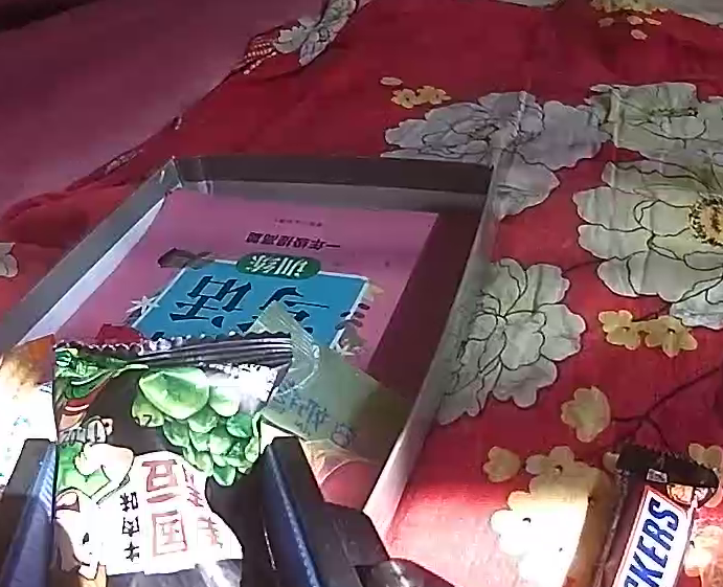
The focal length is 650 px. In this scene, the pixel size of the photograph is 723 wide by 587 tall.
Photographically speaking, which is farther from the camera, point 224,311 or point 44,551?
point 224,311

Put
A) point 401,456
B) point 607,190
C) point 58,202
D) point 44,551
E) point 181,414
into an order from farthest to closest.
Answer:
point 58,202, point 607,190, point 401,456, point 181,414, point 44,551

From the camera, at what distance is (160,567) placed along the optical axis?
0.09 metres

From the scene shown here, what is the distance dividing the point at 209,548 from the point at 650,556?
155 millimetres

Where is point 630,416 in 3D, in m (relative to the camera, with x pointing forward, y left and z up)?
(0.236, -0.109, -0.047)

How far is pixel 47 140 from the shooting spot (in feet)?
1.53

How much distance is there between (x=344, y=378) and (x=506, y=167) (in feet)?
0.65

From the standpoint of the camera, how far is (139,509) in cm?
9.6

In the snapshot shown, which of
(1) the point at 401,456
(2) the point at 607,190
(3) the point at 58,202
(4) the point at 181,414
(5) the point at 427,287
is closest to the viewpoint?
(4) the point at 181,414

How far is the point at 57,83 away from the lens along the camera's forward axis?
19.99 inches

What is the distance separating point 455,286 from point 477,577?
151 millimetres

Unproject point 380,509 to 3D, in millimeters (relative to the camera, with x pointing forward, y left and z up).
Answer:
(206, -9, -70)

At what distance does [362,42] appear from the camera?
23.93 inches

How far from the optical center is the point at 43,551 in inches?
3.37

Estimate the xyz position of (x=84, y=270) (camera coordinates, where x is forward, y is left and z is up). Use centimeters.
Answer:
(35.7, 16.4, 1.4)

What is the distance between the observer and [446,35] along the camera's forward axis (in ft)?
1.99

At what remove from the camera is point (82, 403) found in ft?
0.36

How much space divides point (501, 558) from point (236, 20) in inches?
24.05

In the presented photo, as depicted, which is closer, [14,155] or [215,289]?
[215,289]

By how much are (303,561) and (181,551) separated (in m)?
0.02

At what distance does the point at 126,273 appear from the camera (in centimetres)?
37.1

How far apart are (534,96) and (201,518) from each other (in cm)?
44.8

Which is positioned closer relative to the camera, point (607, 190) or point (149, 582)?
point (149, 582)
